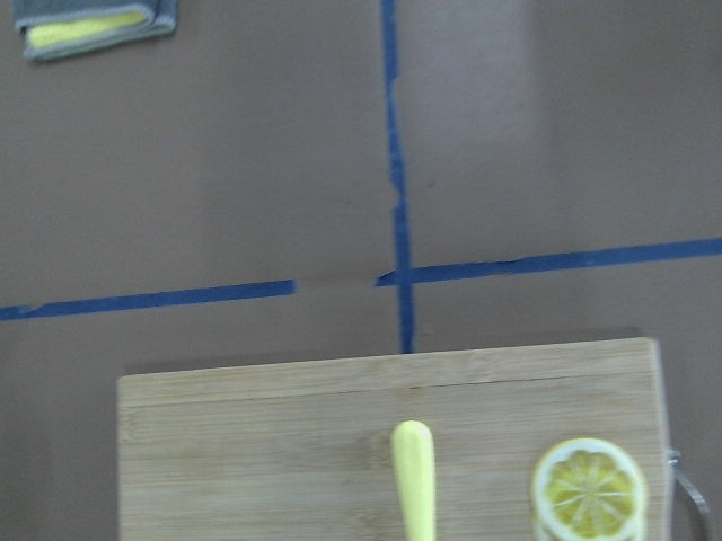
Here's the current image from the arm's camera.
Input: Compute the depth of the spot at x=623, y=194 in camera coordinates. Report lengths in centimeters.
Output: Approx. 32.0 centimetres
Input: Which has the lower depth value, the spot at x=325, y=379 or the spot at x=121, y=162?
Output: The spot at x=325, y=379
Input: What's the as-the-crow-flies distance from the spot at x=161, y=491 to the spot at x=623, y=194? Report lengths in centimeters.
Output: Approx. 34.2 centimetres
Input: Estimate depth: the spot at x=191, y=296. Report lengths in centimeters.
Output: Approx. 35.6 centimetres
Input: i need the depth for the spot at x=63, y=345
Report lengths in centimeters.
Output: Approx. 36.7 centimetres
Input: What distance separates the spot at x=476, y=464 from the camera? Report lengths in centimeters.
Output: Approx. 30.2 centimetres
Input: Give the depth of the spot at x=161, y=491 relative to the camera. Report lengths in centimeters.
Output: Approx. 32.9 centimetres
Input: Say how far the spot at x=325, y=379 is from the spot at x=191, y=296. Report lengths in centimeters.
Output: Approx. 11.1 centimetres
